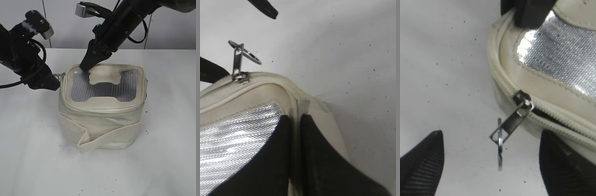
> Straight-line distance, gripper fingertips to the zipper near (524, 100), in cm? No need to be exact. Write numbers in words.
Four centimetres
